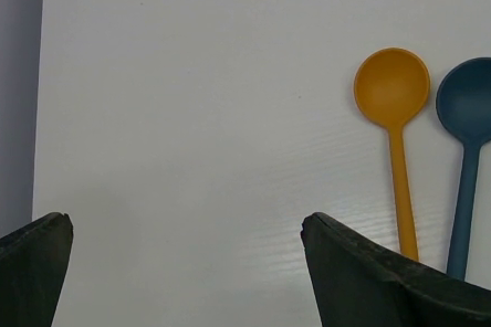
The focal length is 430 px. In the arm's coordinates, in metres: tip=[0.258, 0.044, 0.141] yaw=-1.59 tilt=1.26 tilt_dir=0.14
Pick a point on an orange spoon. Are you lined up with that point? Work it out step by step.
Orange spoon: at (390, 86)
Spot straight below the gripper: (290, 260)
Offset right in the picture ≈ 0.072 m
Offset up in the picture ≈ 0.095 m
Picture right, in the arm's axes = (cos(yaw), sin(yaw)) = (cos(-1.59), sin(-1.59)) = (-0.019, -1.000)
Picture up, in the arm's axes = (-sin(yaw), cos(yaw)) = (1.000, -0.019)
Move = offset right × picture right + offset up × picture up = 0.072 × (-0.019, -1.000) + 0.095 × (1.000, -0.019) = (0.094, -0.074) m
Target = tip + move = (0.258, 0.044) + (0.094, -0.074) = (0.352, -0.030) m
Distance to move = √(0.094² + (-0.074)²) = 0.120 m
Lined up (within 0.02 m)? 0.120 ≥ 0.02, so no
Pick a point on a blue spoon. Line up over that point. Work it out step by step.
Blue spoon: at (481, 97)
Spot straight below the gripper: (290, 260)
Offset right in the picture ≈ 0.116 m
Offset up in the picture ≈ 0.078 m
Picture right, in the arm's axes = (cos(yaw), sin(yaw)) = (cos(-1.59), sin(-1.59)) = (-0.019, -1.000)
Picture up, in the arm's axes = (-sin(yaw), cos(yaw)) = (1.000, -0.019)
Move = offset right × picture right + offset up × picture up = 0.116 × (-0.019, -1.000) + 0.078 × (1.000, -0.019) = (0.076, -0.117) m
Target = tip + move = (0.258, 0.044) + (0.076, -0.117) = (0.334, -0.073) m
Distance to move = √(0.076² + (-0.117)²) = 0.140 m
Already lined up (within 0.02 m)? 0.140 ≥ 0.02, so no
